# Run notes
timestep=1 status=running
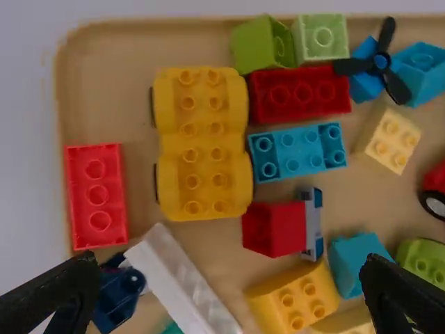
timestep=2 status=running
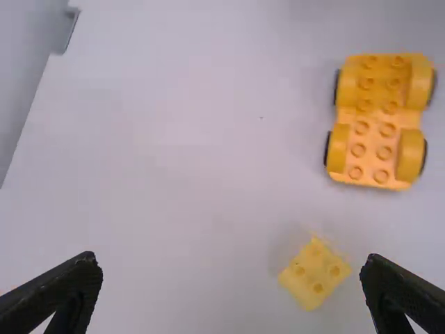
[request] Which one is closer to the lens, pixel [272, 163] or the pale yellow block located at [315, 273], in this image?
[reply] the pale yellow block located at [315, 273]
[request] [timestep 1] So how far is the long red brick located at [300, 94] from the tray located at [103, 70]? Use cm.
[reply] 13.4cm
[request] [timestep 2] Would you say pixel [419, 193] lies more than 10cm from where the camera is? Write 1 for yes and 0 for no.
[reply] 1
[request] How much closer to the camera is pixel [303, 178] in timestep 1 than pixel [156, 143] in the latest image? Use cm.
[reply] 7.7cm
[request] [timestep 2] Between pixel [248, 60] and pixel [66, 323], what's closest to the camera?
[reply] pixel [66, 323]
